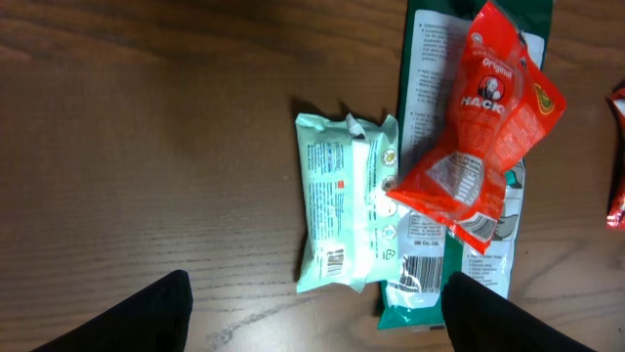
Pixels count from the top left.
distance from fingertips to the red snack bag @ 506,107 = 0.193 meters.
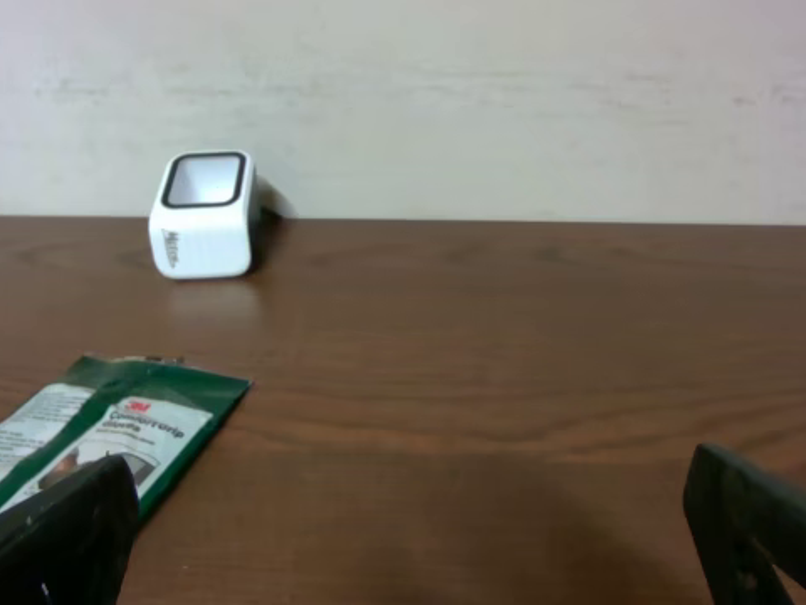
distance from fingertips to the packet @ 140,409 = 0.287 meters.
